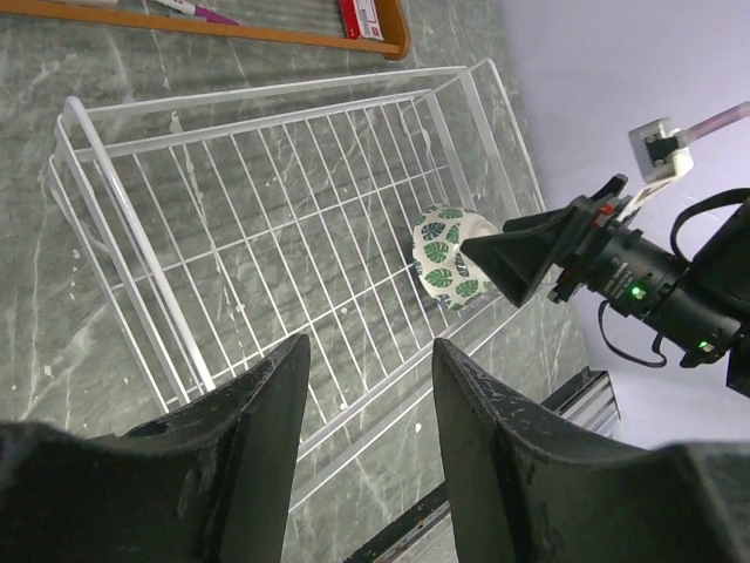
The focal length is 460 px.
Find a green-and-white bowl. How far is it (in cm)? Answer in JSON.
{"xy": [454, 280], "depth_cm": 47.3}
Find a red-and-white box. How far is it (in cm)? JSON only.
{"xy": [363, 22], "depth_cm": 52.2}
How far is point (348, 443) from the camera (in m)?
0.451
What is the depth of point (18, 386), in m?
0.294
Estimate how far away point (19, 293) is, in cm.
30.2
